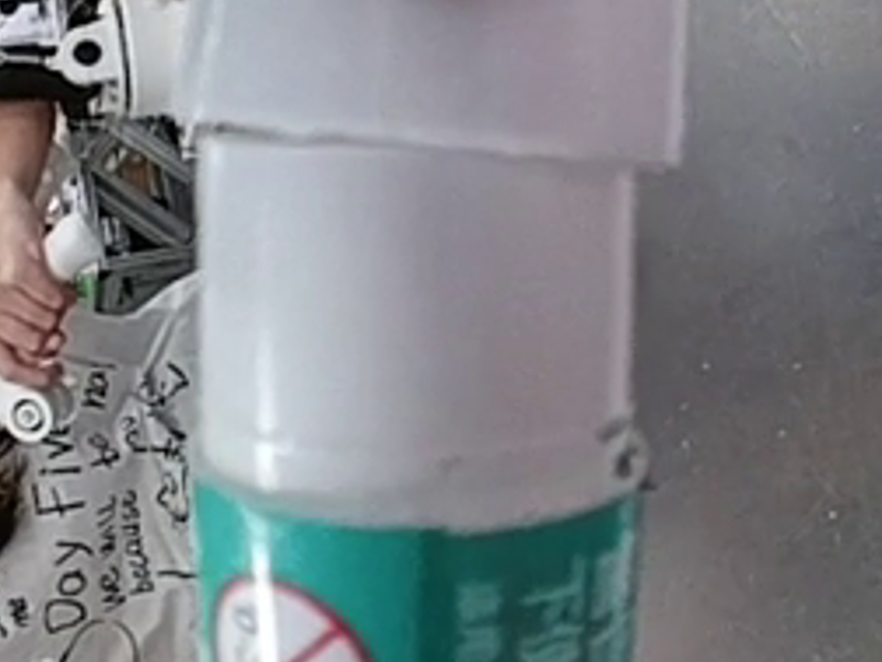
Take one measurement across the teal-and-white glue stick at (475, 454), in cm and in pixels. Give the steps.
Real size ≈ 2.0 cm
Edge pixels: (197, 444), (641, 461)
Size in pixels = √((641 − 197)² + (461 − 444)²) = 444 px
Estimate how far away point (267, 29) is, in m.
0.048
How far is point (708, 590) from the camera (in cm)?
37.6
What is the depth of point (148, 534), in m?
0.968
